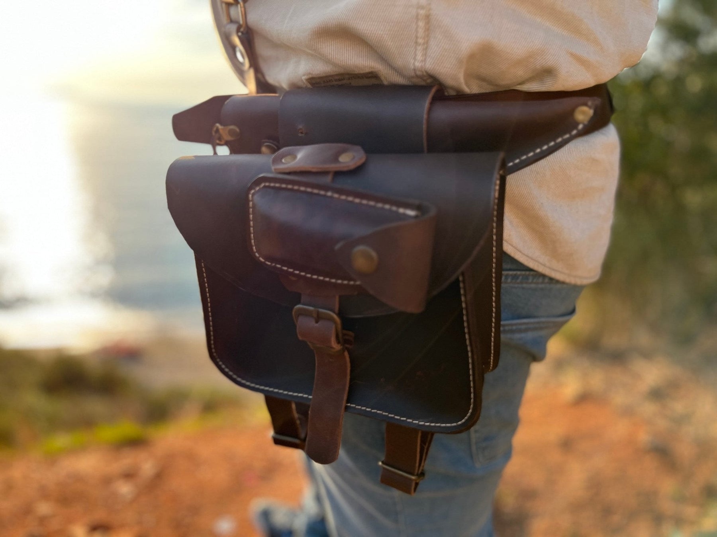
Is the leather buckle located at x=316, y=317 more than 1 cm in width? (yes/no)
yes
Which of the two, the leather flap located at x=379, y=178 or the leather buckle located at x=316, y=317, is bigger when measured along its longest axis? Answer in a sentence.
The leather flap wins.
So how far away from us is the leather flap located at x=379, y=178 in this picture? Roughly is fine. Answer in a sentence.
That's 44 cm.
